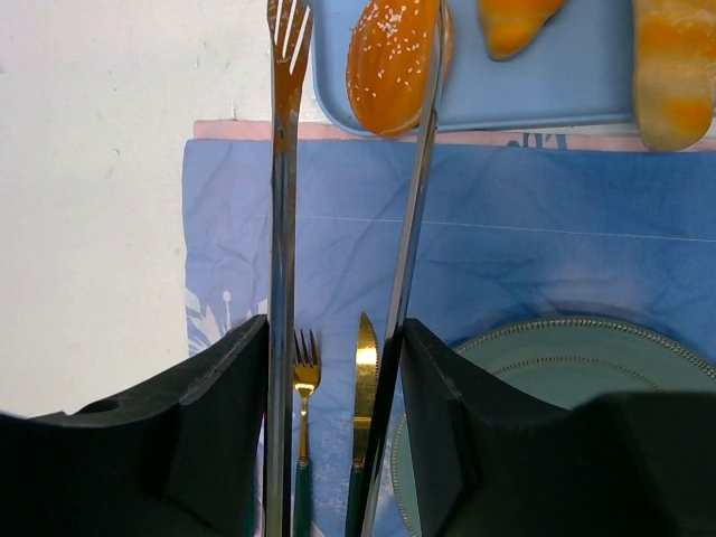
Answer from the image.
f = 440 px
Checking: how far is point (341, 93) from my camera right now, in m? ~0.272 m.
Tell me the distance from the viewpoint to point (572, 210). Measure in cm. ~25.7 cm.
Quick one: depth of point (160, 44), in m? ~0.291 m.
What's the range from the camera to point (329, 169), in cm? ~28.3 cm.
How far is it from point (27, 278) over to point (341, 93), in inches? ~11.8 in.
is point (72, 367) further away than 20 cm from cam Yep.
